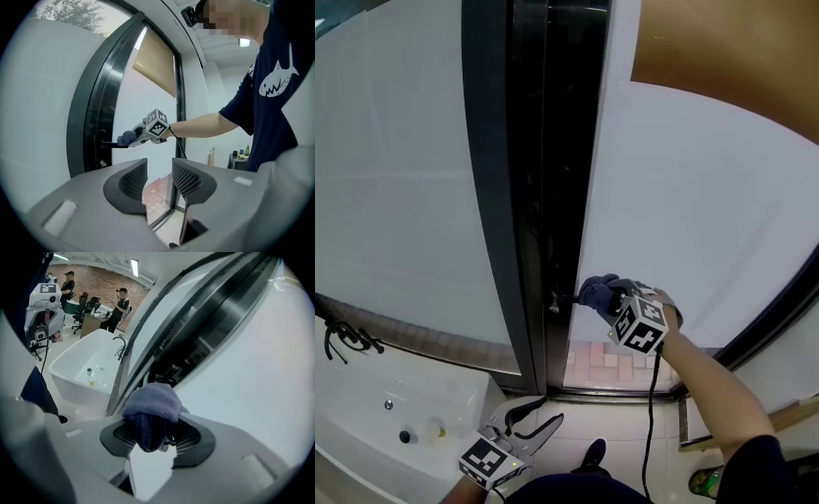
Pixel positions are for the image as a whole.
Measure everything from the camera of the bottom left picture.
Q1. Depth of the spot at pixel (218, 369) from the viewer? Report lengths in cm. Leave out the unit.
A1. 10.7

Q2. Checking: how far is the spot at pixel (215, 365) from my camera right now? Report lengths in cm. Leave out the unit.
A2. 11.4

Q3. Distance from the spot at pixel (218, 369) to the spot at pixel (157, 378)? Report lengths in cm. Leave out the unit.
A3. 14.0

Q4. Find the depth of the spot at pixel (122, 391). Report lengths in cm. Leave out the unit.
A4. 36.6

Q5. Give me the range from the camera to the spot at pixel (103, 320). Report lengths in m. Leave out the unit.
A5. 1.280

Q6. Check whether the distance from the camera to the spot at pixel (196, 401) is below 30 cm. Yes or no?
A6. Yes.

